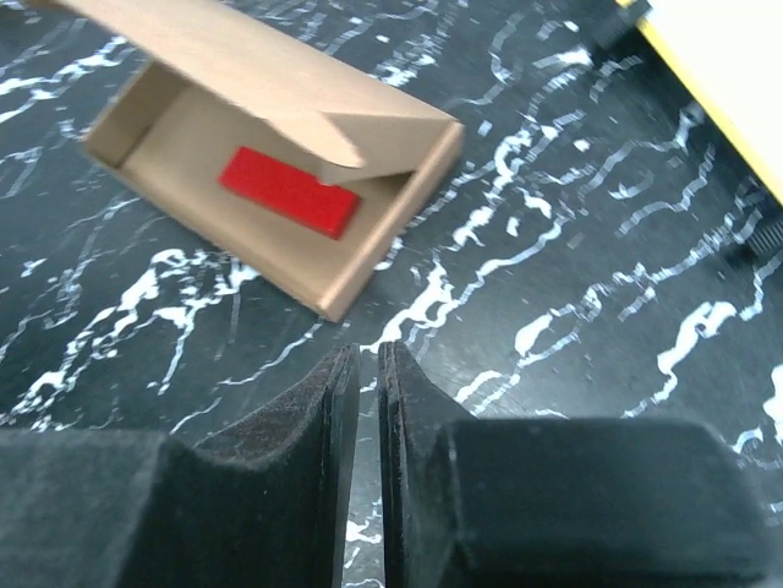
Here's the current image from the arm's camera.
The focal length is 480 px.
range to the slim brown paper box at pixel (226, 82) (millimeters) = 153
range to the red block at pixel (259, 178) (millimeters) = 296
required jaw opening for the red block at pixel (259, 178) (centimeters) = 2.9
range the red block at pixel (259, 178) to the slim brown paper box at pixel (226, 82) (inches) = 5.8
